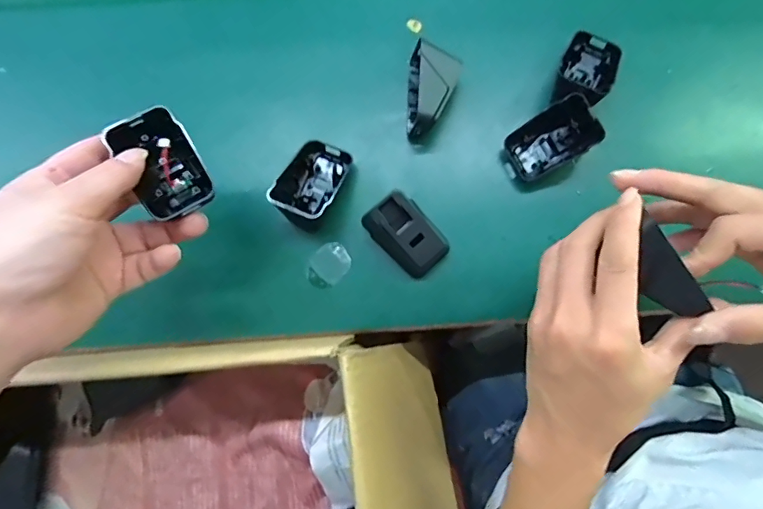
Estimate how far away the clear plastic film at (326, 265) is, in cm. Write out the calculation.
Edges: (329, 242), (329, 287)
True span ≈ 3.6 cm
Span in the image = 287 − 242 = 45 px
Focal length ≈ 450 px
Distance from the camera = focal length × true span ÷ span in the image = 450 × 3.6 ÷ 45 = 36.0 cm
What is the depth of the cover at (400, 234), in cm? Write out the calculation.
Edges: (377, 203), (435, 265)
True span ≈ 6.6 cm
Span in the image = √((435 − 377)² + (265 − 203)²) = 85 px
Distance from the camera = focal length × true span ÷ span in the image = 450 × 6.6 ÷ 85 = 34.9 cm
